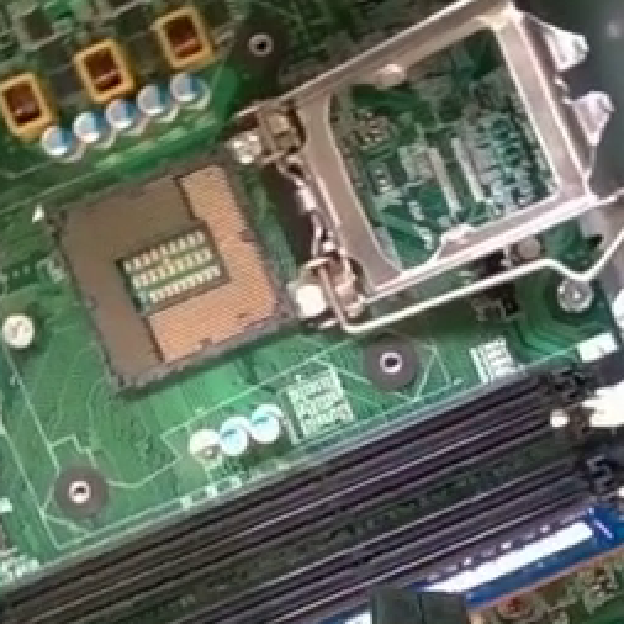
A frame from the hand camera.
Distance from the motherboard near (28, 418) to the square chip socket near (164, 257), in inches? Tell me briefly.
Between the square chip socket near (164, 257) and the motherboard near (28, 418), the distance is 1.8 in.
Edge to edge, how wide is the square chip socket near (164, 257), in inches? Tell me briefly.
For the square chip socket near (164, 257), the width is 1.5 in.
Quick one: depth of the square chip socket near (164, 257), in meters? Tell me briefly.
The square chip socket near (164, 257) appears at a camera distance of 0.213 m.
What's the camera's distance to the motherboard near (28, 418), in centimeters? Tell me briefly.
Relative to the camera, the motherboard near (28, 418) sits at a depth of 21.6 cm.
